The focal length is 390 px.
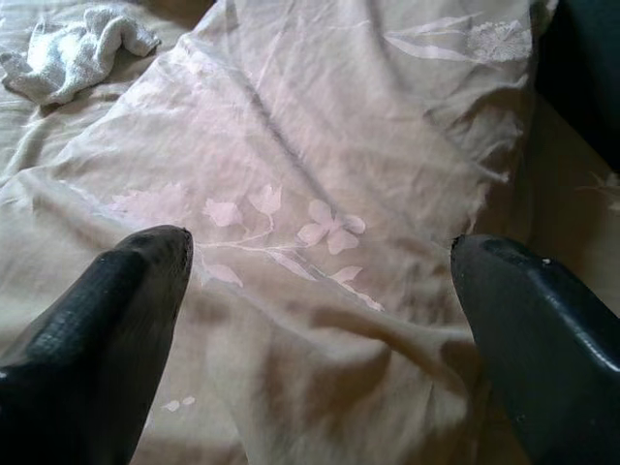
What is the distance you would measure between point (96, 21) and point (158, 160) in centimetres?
37.3

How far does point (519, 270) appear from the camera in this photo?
0.073 metres

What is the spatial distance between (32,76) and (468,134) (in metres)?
0.523

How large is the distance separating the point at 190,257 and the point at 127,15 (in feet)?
2.077

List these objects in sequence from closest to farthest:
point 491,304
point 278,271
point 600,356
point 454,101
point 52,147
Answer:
point 600,356 < point 491,304 < point 278,271 < point 454,101 < point 52,147

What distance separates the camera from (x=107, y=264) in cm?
6.9

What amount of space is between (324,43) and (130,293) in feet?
1.206

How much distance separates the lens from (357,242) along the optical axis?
239mm

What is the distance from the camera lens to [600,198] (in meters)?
0.417

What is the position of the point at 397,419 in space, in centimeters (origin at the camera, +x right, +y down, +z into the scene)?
(4.2, 9.3, 18.6)

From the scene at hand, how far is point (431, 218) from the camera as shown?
0.814 feet

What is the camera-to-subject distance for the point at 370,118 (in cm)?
30.5

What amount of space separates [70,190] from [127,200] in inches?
1.71

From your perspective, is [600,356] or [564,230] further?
[564,230]

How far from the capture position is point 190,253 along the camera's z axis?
107mm

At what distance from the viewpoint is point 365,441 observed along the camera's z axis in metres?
0.179

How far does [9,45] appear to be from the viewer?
1.820 ft

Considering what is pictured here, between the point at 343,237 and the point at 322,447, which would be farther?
the point at 343,237

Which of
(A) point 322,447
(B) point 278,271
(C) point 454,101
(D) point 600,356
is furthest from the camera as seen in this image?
(C) point 454,101

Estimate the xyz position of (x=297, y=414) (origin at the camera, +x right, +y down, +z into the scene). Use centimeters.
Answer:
(-0.5, 8.6, 17.7)

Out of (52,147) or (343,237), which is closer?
(343,237)

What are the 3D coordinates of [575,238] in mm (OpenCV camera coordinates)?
(268, 12, 388)

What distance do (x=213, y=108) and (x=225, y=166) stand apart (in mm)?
69
